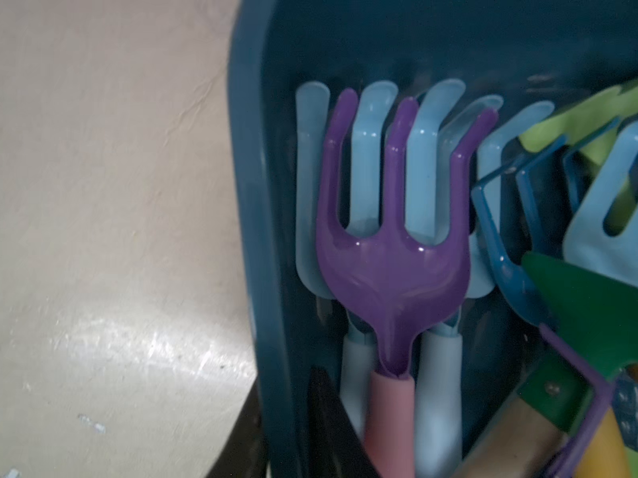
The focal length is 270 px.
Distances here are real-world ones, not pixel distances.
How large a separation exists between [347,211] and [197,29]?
12.3 centimetres

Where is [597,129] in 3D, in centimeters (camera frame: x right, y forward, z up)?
(11.4, 12.3, 4.2)

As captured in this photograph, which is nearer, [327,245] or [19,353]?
[327,245]

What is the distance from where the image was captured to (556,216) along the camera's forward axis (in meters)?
0.137

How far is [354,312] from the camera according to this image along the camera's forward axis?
0.102 meters

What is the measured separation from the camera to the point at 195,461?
14.9 centimetres

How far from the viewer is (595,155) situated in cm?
12.6

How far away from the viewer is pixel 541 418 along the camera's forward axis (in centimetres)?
10.2

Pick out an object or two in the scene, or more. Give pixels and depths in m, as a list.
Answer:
- purple hand rake (390, 264): 0.106 m

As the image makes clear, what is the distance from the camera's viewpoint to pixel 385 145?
4.64 inches

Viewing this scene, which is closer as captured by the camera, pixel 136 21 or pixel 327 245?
pixel 327 245

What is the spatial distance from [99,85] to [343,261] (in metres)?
0.153

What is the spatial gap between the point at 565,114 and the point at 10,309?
0.940 ft

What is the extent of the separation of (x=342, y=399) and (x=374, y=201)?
76 millimetres

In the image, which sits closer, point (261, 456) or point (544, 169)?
point (261, 456)

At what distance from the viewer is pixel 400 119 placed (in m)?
0.116

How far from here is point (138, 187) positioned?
0.136 meters

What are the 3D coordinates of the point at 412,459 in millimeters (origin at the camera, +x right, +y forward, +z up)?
(33, 101, -74)
